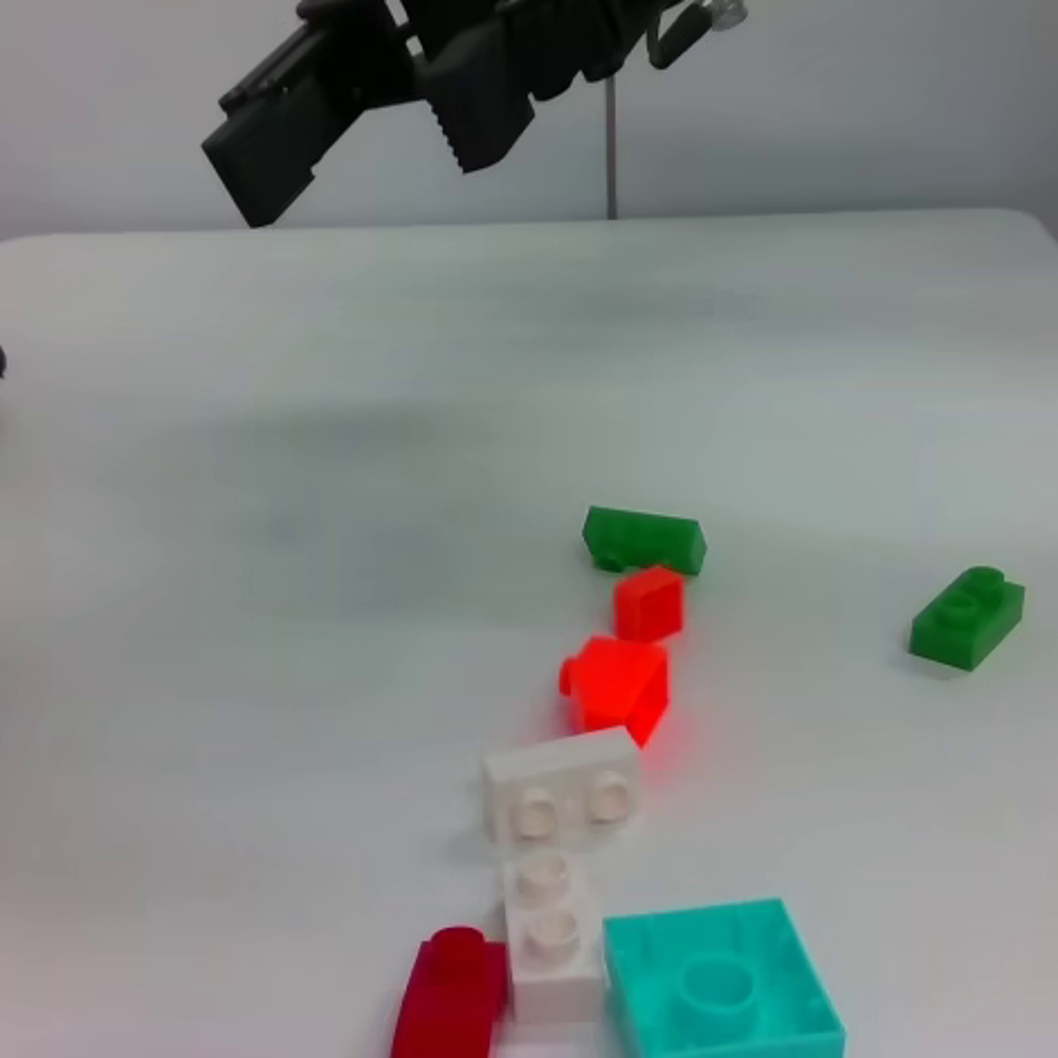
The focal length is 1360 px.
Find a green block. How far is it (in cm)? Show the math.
Pixel: (973, 614)
Edges: (942, 595), (994, 647)
Size in pixels = √((994 − 942)² + (647 − 595)²) = 74 px
Actual size ≈ 1.7 cm
Distance = focal length × actual size / size in pixels = 1360 × 1.7 / 74 = 31.2 cm
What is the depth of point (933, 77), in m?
0.734
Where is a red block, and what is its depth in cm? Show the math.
Pixel: (454, 996)
Edges: (410, 986), (502, 1015)
Size in pixels = √((502 − 410)² + (1015 − 986)²) = 96 px
Actual size ≈ 1.6 cm
Distance = focal length × actual size / size in pixels = 1360 × 1.6 / 96 = 22.7 cm
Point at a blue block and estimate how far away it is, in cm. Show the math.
Pixel: (710, 980)
Edges: (612, 979), (816, 979)
Size in pixels = 816 − 612 = 204 px
Actual size ≈ 3.3 cm
Distance = focal length × actual size / size in pixels = 1360 × 3.3 / 204 = 22.0 cm
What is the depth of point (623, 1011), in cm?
22.6
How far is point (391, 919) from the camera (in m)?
0.262
